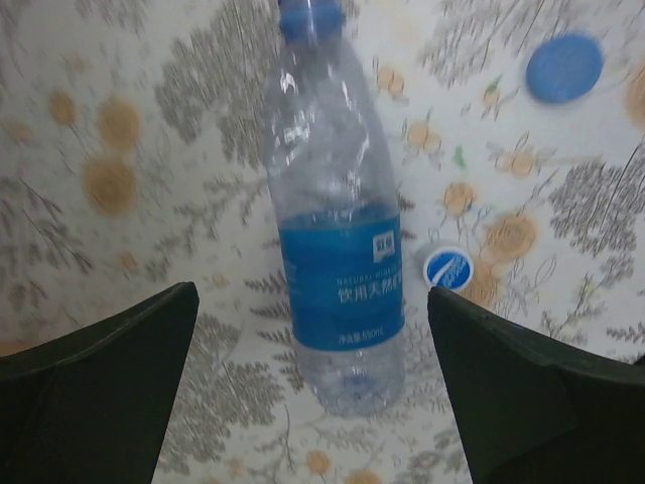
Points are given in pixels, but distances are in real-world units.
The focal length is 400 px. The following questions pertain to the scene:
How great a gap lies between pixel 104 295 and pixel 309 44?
0.718ft

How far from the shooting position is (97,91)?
0.241 metres

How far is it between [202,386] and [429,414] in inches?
6.54

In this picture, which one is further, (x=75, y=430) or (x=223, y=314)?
(x=223, y=314)

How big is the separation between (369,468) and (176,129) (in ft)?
0.901

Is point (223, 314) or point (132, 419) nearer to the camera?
point (132, 419)

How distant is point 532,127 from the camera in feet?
0.706

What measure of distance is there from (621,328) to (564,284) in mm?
46

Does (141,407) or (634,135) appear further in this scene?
(634,135)

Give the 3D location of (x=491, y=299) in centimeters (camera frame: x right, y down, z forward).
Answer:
(11.0, 3.4, 24.6)

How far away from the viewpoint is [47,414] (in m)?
0.066

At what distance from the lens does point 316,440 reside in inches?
11.56

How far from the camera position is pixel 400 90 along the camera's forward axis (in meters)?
0.219

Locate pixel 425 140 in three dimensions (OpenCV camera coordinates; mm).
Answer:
(63, -60, 224)

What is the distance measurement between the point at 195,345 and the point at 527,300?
0.737ft

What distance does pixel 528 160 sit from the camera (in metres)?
0.220

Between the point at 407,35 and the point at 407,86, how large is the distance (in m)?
0.026

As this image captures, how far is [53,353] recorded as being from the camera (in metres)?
0.076

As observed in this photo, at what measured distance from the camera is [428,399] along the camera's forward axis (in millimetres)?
272

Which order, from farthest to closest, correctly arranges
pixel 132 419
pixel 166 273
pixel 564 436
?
pixel 166 273, pixel 132 419, pixel 564 436

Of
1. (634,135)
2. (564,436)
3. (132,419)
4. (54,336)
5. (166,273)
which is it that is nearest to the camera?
(564,436)

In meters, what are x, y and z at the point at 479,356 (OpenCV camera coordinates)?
(0.043, 0.029, 0.101)

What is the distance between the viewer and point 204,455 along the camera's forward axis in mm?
312
